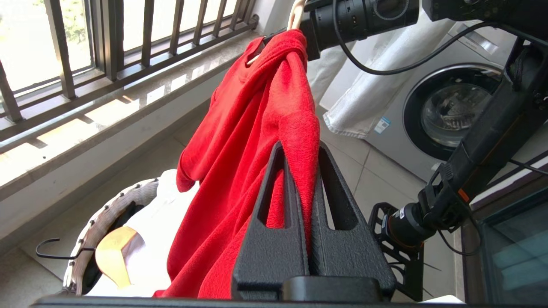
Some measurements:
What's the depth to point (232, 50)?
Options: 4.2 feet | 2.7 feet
4.2 feet
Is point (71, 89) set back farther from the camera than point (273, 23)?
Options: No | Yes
No
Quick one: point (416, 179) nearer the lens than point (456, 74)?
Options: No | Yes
No
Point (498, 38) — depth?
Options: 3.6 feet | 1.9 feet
3.6 feet
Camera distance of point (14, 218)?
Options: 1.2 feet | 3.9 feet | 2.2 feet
2.2 feet
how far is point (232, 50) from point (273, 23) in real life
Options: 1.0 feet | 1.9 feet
1.0 feet
